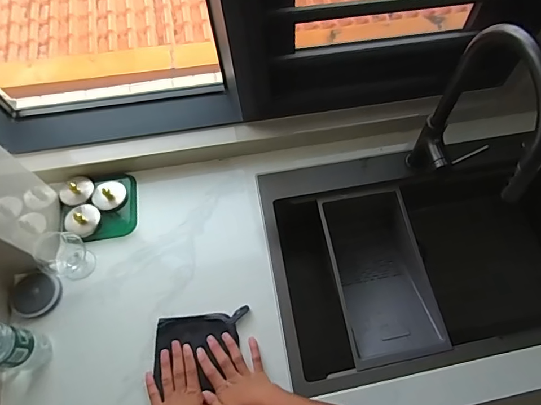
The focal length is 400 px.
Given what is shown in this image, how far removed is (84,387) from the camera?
75.4 cm

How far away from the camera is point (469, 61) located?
0.60 m

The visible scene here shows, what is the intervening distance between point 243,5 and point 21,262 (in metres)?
0.65

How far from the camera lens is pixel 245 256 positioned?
835 mm

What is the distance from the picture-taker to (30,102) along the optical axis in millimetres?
934

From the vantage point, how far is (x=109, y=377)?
760mm

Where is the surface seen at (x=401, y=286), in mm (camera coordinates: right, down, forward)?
(300, 193, 883)

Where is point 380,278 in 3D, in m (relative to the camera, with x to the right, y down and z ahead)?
(0.260, 0.180, 0.920)

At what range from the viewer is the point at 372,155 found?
90.8 centimetres

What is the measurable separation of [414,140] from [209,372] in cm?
63.3

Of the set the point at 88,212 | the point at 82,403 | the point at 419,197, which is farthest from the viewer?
the point at 419,197

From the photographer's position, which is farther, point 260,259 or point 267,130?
point 267,130

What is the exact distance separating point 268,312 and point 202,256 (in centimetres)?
18.2

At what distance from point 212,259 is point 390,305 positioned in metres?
0.40

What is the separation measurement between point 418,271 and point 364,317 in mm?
155

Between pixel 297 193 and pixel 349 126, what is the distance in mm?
199

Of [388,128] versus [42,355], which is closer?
[42,355]

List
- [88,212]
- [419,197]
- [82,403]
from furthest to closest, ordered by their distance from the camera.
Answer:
[419,197] → [88,212] → [82,403]

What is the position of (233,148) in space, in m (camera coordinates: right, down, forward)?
(-0.085, -0.126, 0.946)

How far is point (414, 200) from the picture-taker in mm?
979

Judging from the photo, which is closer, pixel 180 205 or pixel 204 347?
pixel 204 347

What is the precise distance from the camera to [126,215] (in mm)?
882

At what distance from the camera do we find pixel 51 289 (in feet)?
2.67
